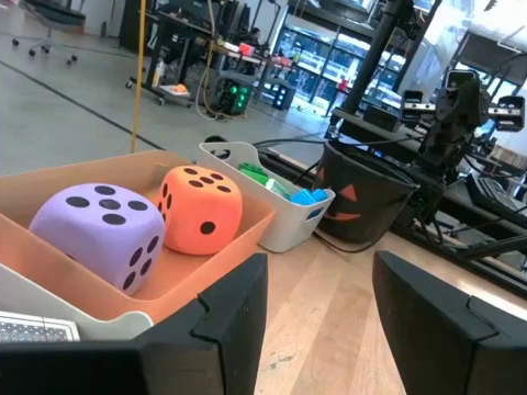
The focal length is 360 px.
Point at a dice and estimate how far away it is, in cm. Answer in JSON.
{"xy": [97, 237], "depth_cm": 26.3}
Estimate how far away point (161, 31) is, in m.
4.294
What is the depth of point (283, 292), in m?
0.412
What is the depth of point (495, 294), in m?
0.654
